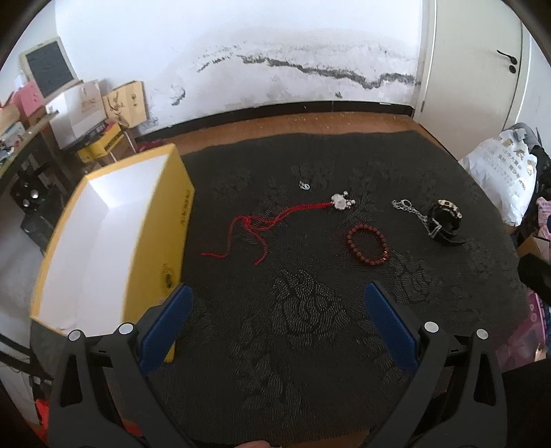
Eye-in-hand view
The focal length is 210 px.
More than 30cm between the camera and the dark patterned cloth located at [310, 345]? No
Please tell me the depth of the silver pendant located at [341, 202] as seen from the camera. Maybe 32.9cm.
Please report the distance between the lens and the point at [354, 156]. Estimated at 41.0cm.
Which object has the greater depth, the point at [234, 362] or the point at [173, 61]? My answer is the point at [173, 61].
